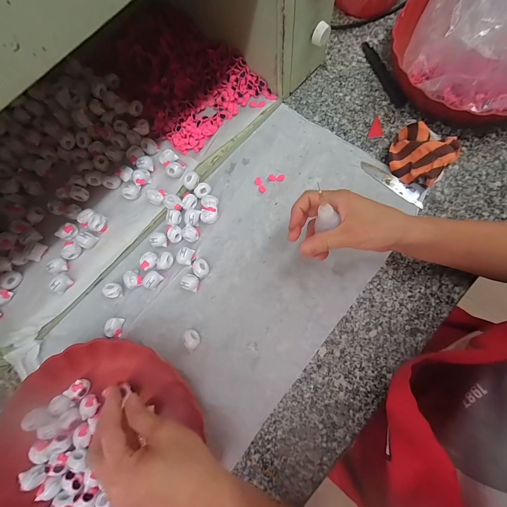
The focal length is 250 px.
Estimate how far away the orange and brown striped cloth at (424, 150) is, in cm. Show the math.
Opposite edges: (397, 132), (456, 160)
Real size ≈ 9.2 cm
Apparent size = √((456 - 397)² + (160 - 132)²) = 65 px
Depth = focal length × real size / apparent size = 250 × 9.2 / 65 = 35.4 cm
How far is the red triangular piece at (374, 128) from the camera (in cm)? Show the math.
Opposite edges: (378, 115), (369, 139)
Real size ≈ 3.9 cm
Apparent size = √((378 - 369)² + (139 - 115)²) = 26 px
Depth = focal length × real size / apparent size = 250 × 3.9 / 26 = 37.5 cm
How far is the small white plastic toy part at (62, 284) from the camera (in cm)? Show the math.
Opposite edges: (68, 276), (52, 292)
Real size ≈ 3.1 cm
Apparent size = √((68 - 52)² + (292 - 276)²) = 23 px
Depth = focal length × real size / apparent size = 250 × 3.1 / 23 = 33.7 cm
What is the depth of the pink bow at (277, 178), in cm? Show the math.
Opposite edges: (267, 177), (285, 178)
Real size ≈ 2.6 cm
Apparent size = √((285 - 267)² + (178 - 177)²) = 18 px
Depth = focal length × real size / apparent size = 250 × 2.6 / 18 = 36.1 cm
